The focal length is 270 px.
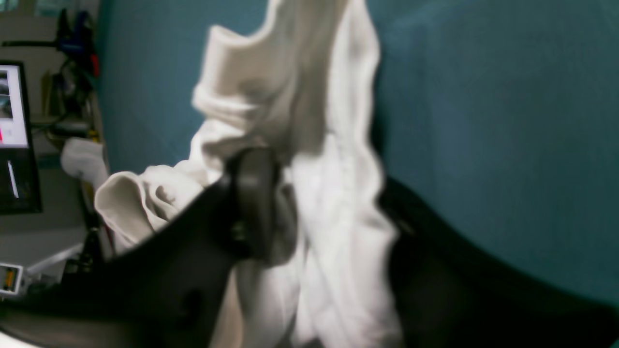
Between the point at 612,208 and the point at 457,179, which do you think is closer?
the point at 612,208

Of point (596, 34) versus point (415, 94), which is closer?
point (596, 34)

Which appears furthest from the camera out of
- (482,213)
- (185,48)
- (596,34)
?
(185,48)

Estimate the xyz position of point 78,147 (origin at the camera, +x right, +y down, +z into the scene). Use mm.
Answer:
(-663, -77, 752)

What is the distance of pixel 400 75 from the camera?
3.64 inches

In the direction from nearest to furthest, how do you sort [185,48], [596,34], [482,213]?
[596,34] < [482,213] < [185,48]

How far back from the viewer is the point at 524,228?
73mm

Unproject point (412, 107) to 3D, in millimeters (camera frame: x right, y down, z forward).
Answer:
(35, -23, 91)

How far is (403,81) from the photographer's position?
0.092 m

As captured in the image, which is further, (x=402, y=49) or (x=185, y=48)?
(x=185, y=48)

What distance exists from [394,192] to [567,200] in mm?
42

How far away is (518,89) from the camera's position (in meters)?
0.069

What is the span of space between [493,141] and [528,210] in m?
0.021

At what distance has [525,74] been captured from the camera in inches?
2.66

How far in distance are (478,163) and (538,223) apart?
22 millimetres

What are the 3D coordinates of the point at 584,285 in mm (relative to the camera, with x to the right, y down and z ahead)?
(69, 28, 66)

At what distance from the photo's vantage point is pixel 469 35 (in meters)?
0.075

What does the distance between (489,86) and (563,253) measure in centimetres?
4.8

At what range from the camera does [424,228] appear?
0.070 metres

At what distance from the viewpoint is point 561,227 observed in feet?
0.222

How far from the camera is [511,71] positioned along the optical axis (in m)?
0.070

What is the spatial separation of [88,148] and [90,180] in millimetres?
101
